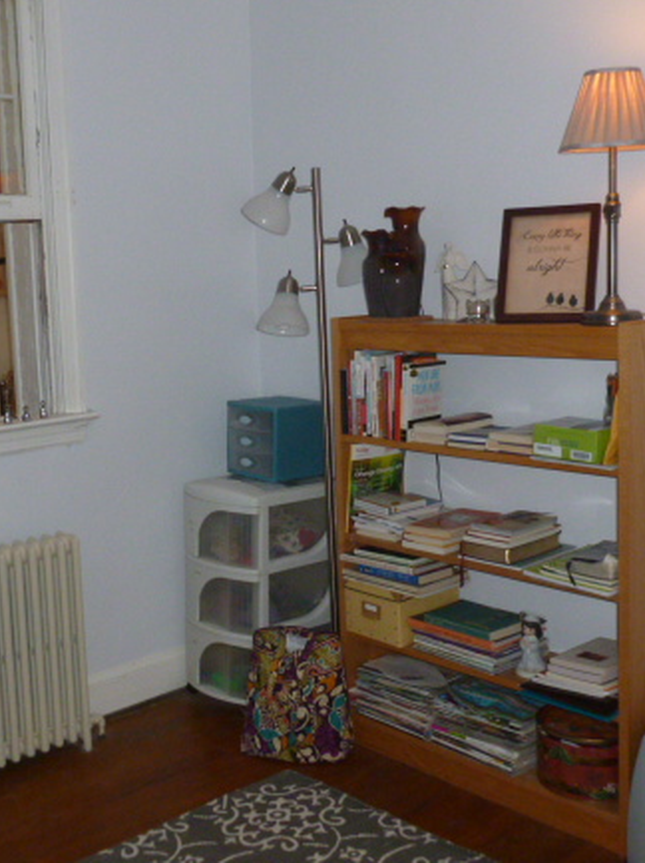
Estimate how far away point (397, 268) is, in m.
2.774
